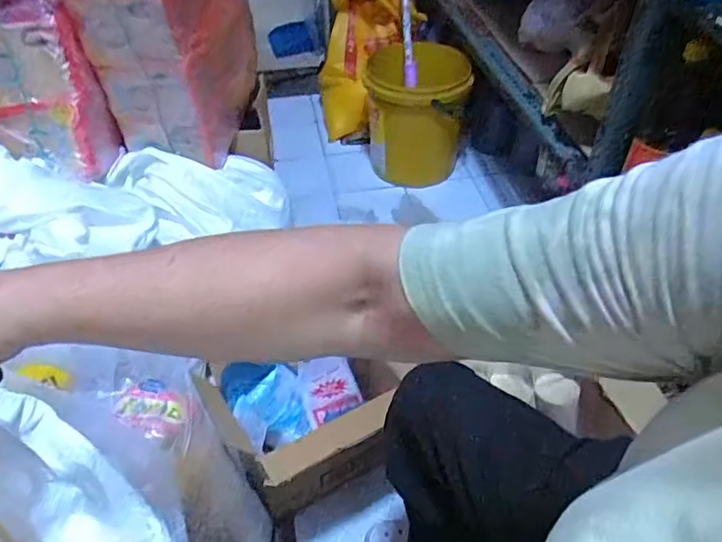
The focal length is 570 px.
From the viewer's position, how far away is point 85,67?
3.219ft

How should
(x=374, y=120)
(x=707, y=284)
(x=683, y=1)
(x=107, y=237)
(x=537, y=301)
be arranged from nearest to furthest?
(x=707, y=284), (x=537, y=301), (x=683, y=1), (x=107, y=237), (x=374, y=120)

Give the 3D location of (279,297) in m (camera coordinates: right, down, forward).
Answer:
(-0.044, 0.014, 0.308)

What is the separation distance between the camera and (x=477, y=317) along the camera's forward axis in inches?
10.71

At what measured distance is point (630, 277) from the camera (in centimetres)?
22.6

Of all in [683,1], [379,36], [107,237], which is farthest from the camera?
[379,36]

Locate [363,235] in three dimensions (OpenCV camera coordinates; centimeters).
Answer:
(0.1, -2.0, 32.6)

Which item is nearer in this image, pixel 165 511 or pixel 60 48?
pixel 165 511

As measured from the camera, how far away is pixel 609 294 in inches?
9.19

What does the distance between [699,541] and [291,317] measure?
0.687 ft

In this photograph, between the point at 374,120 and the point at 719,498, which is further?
the point at 374,120

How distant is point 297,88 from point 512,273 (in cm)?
195.8

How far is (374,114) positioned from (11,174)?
860mm

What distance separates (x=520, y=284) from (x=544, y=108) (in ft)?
3.233

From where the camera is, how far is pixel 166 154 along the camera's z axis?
108.9 cm

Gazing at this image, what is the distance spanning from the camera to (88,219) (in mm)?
830

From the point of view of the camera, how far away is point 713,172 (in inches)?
8.33

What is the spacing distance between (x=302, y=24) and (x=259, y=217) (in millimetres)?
1391

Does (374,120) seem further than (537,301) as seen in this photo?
Yes

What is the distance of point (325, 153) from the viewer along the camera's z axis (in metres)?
1.703

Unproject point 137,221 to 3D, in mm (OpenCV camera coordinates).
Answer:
(-339, -75, 869)

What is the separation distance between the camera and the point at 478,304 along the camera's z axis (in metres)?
0.270

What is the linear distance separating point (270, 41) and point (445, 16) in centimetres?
85.6
